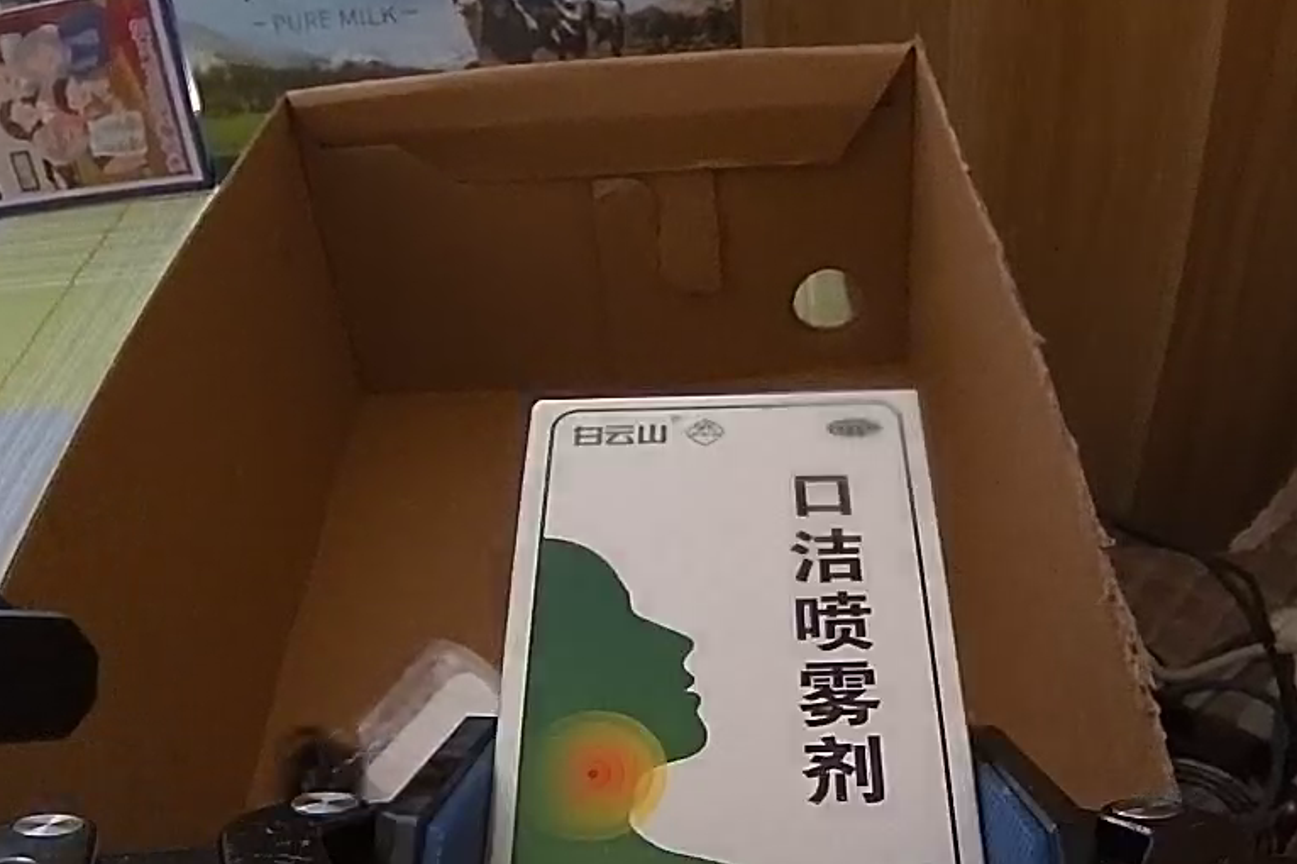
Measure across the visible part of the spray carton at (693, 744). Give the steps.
Actual size ≈ 4.9 cm
Edges: (499, 739), (969, 753)
Apparent size = sqrt((969 - 499)^2 + (753 - 739)^2) = 470 px
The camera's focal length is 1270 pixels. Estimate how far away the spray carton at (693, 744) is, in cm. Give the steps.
Depth = focal length * actual size / apparent size = 1270 * 4.9 / 470 = 13.2 cm
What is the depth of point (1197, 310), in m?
0.84
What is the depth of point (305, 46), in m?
0.55
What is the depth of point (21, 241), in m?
0.59
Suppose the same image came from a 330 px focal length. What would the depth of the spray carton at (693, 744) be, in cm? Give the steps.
Depth = focal length * actual size / apparent size = 330 * 4.9 / 470 = 3.4 cm
